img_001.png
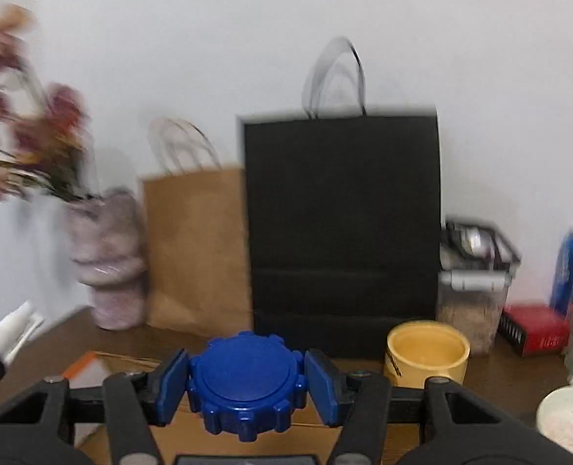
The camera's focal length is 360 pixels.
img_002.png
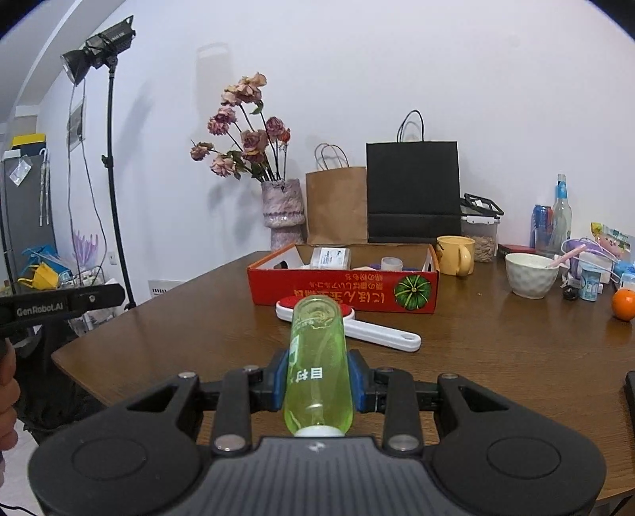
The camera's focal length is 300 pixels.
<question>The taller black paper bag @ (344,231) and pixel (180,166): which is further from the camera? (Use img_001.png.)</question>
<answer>pixel (180,166)</answer>
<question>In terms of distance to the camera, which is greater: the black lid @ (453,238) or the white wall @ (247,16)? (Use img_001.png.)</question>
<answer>white wall</answer>
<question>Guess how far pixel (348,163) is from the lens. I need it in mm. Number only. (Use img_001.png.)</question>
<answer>435</answer>
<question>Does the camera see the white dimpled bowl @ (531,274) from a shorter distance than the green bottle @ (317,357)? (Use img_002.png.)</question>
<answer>no</answer>
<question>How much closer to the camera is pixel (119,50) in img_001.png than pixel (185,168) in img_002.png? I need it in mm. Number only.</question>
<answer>542</answer>
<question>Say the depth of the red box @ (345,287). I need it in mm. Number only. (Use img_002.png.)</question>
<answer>480</answer>
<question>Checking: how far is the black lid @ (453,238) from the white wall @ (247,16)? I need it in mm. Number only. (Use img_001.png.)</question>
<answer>454</answer>
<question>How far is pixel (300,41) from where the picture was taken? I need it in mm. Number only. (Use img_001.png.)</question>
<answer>508</answer>
